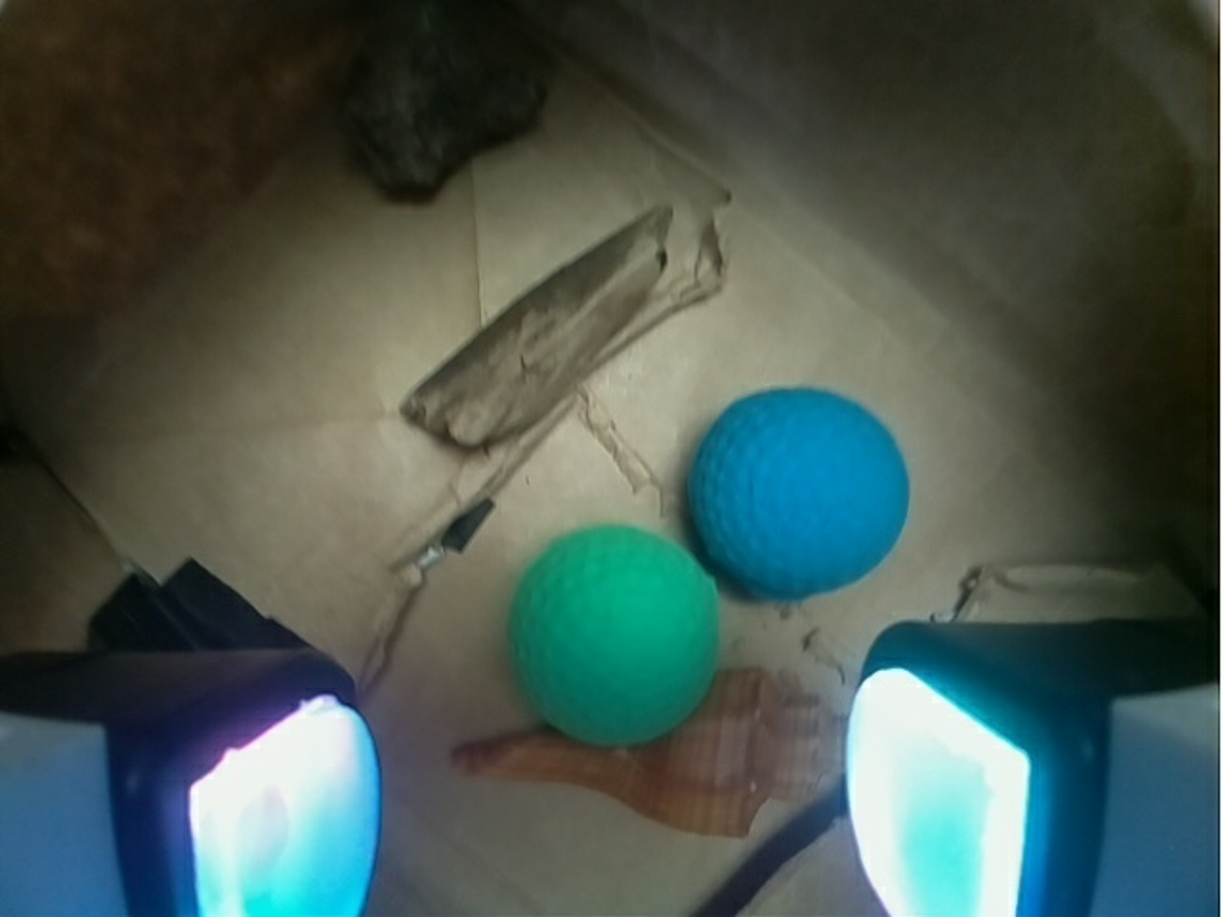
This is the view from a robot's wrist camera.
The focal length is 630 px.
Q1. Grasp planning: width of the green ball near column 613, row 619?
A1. 3.7 centimeters

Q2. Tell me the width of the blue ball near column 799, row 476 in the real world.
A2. 3.8 centimeters

